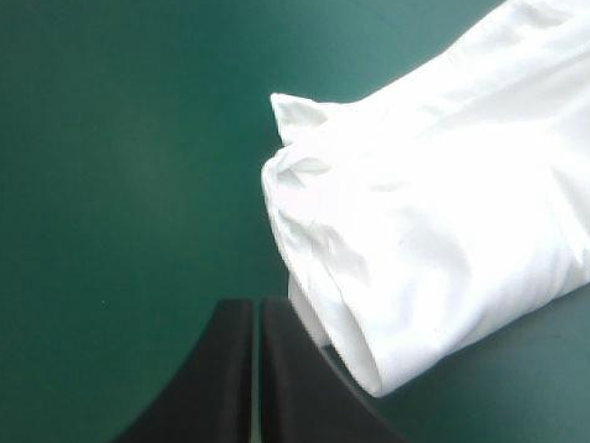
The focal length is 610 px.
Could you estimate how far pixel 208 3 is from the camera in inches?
19.13

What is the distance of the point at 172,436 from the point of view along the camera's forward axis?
2.87 inches

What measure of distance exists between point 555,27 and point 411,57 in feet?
0.298

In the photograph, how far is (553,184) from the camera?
0.381 m

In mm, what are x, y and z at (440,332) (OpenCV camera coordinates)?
(80, 61, 352)

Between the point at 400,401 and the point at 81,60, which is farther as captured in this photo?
the point at 81,60

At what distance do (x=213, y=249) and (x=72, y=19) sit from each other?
260 mm

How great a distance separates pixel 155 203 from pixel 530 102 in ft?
0.876

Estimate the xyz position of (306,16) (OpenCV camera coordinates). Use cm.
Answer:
(0.9, -15.6, 45.7)

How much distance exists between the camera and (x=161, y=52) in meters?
0.487

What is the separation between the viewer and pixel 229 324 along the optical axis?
0.341 ft

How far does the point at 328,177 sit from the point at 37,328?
0.245 meters

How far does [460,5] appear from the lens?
1.394 ft

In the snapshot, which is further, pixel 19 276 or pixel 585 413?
pixel 19 276

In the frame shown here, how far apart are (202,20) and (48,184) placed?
0.183 metres

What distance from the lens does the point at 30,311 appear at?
46.1 cm

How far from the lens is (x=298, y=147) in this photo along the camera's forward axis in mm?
426

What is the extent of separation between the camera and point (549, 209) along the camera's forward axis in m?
0.378

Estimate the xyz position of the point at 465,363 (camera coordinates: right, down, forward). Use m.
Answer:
(0.098, 0.081, 0.370)

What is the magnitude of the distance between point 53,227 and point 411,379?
294 mm
